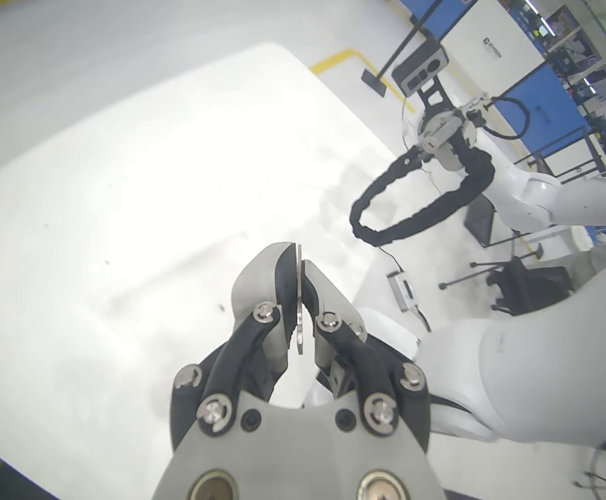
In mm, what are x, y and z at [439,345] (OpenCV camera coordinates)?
(314, 192, 498)

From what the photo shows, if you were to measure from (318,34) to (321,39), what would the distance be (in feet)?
0.23

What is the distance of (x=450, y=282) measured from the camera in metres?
1.78

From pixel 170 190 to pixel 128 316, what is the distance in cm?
21.9

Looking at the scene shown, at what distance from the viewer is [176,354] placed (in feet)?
1.04

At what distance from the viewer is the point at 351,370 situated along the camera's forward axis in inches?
2.83

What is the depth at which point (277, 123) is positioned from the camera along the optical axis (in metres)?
0.54

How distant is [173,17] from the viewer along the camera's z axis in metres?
1.53

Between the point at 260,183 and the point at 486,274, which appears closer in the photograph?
the point at 260,183

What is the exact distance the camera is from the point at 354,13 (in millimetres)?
2679

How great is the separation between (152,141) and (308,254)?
362 mm

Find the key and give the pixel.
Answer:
(300, 338)

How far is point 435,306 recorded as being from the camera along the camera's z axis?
170.8 cm

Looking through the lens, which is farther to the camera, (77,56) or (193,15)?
(193,15)

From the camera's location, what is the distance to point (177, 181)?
400 mm

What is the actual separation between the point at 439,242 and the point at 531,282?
27.63 inches

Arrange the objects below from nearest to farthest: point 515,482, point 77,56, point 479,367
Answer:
point 479,367 < point 77,56 < point 515,482

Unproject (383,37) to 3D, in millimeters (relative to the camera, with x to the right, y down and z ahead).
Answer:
(1093, -2935, 2779)
